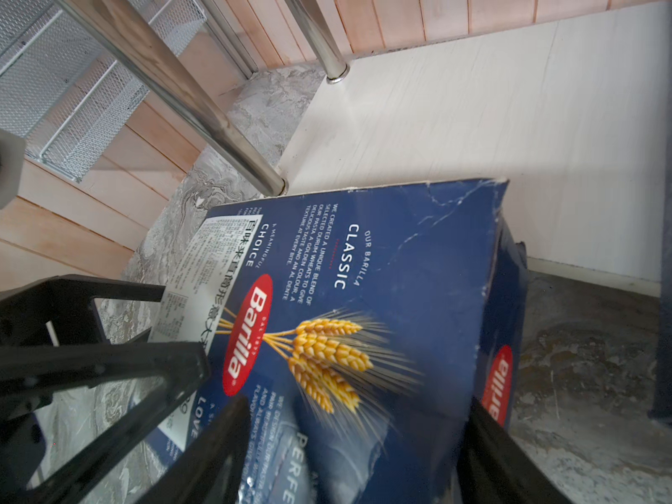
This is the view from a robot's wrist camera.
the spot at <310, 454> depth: 3.6 inches
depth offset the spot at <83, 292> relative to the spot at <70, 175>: -9.7 inches
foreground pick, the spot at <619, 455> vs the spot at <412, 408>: The spot at <412, 408>
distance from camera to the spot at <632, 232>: 5.5 inches
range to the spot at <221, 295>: 6.2 inches
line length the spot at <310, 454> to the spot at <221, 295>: 3.7 inches
